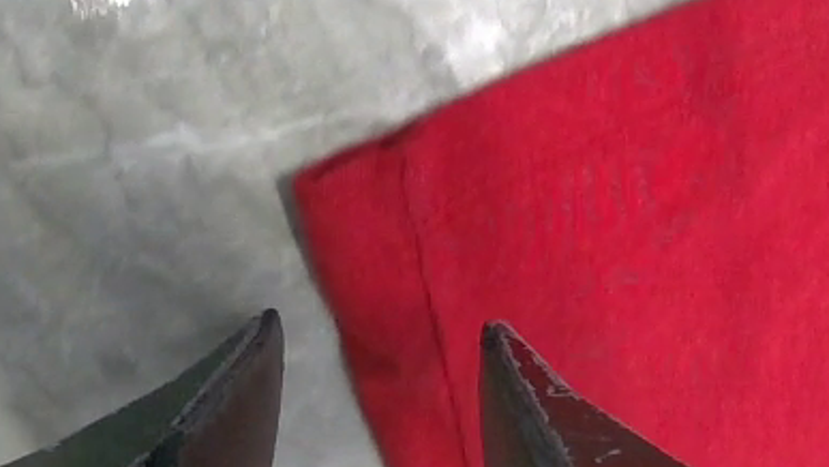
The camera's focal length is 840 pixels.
The lateral shift required before the jaws line up with the red cloth located at (789, 217) is 102 mm to the right.
For the fingertips to be even with the red cloth located at (789, 217), the arm must advance 62 mm.
